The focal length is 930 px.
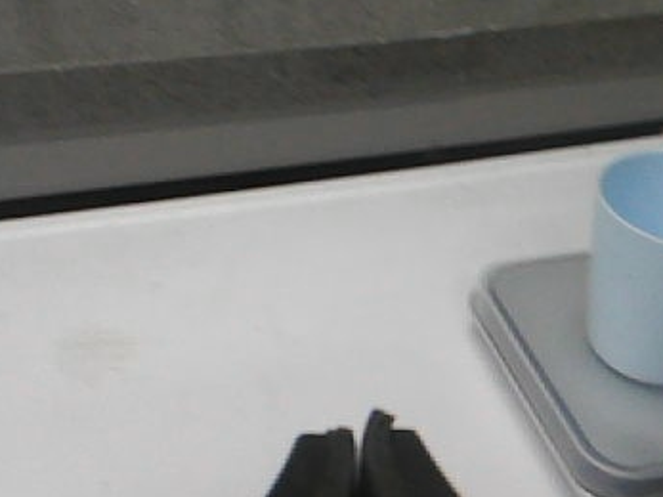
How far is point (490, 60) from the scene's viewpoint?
598 millimetres

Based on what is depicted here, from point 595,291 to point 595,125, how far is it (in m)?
0.282

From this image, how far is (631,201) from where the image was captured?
423 mm

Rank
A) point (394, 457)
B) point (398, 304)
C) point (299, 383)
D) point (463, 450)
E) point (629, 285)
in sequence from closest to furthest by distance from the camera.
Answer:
point (394, 457), point (629, 285), point (463, 450), point (299, 383), point (398, 304)

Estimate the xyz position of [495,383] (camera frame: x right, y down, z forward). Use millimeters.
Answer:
(84, 68, 472)

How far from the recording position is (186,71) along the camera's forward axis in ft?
1.794

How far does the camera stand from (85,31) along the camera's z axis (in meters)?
0.565

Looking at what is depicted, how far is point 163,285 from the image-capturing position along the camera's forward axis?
530 millimetres

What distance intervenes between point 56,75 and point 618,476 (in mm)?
361

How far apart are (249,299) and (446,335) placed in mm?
111

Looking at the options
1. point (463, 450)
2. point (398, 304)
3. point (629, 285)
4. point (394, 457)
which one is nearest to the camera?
point (394, 457)

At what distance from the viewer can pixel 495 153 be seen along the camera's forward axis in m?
0.666

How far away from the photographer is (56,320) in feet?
1.658

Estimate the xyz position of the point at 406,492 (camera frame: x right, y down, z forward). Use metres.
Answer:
(0.008, 0.027, 0.101)

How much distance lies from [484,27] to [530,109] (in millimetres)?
84

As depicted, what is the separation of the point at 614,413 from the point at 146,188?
1.091 ft

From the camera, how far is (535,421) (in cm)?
43.0

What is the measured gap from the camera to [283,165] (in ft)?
2.034

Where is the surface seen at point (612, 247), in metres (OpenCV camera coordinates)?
(0.118, 0.000, 0.390)

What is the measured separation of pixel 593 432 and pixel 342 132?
11.33 inches

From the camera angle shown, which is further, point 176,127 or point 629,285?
point 176,127

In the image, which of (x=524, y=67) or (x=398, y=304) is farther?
(x=524, y=67)

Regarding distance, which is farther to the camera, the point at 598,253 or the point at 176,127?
the point at 176,127
